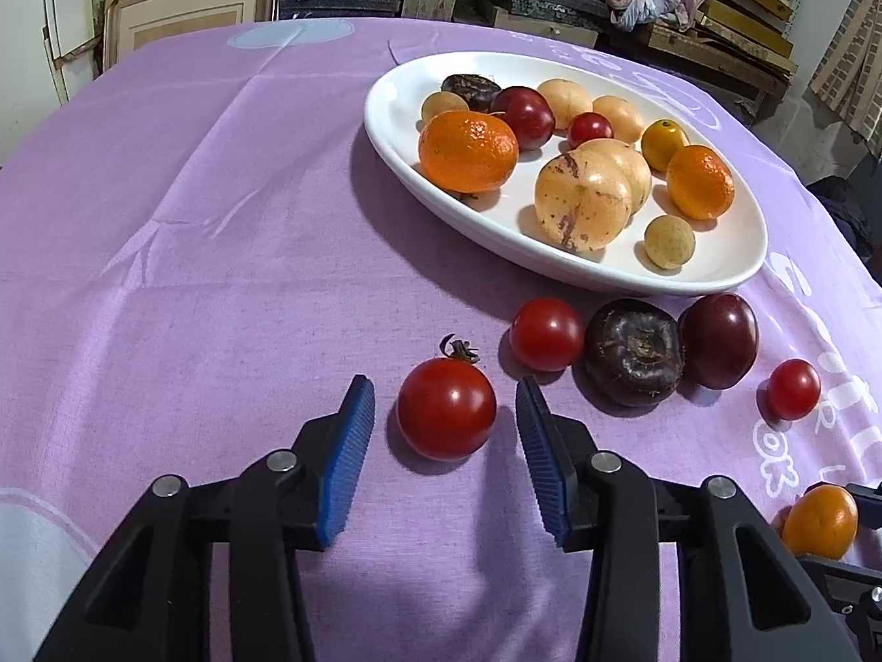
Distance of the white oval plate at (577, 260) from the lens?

Close to 13.5 cm.

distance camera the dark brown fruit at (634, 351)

I'd estimate 13.5 cm.

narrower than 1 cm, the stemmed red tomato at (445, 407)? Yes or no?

no

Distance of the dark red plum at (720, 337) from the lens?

Roughly 12.9 cm.

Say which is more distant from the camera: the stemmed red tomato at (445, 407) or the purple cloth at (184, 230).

The purple cloth lies farther out.

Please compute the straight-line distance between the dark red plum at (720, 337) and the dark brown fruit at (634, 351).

Straight line: 3.8 cm.

